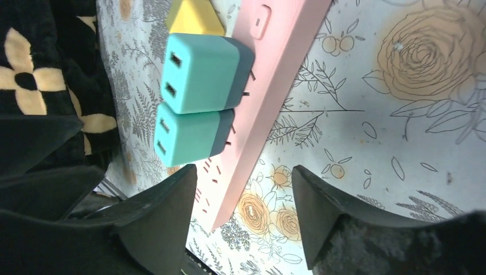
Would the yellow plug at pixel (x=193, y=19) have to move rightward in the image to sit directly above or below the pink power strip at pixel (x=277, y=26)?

yes

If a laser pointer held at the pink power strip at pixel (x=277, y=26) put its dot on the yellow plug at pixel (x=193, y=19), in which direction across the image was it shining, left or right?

left

